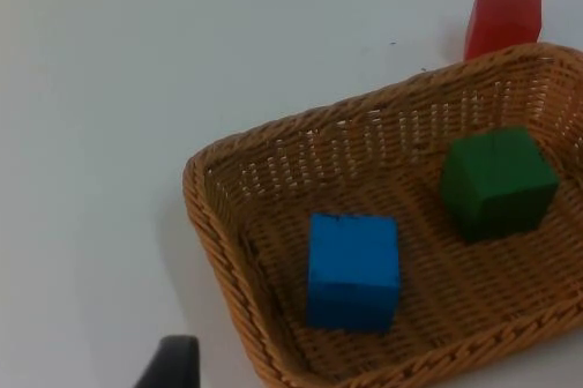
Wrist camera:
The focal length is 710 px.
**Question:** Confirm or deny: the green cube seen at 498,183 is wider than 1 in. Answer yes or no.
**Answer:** yes

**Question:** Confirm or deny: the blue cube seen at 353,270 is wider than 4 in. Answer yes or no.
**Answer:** no

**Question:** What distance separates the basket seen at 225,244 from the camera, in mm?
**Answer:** roughly 408 mm

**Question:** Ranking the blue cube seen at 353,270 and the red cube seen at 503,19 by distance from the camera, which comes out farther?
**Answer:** the red cube

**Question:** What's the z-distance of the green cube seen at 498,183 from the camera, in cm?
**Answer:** roughly 42.6 cm

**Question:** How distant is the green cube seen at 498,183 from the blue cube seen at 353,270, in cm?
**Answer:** roughly 10.9 cm

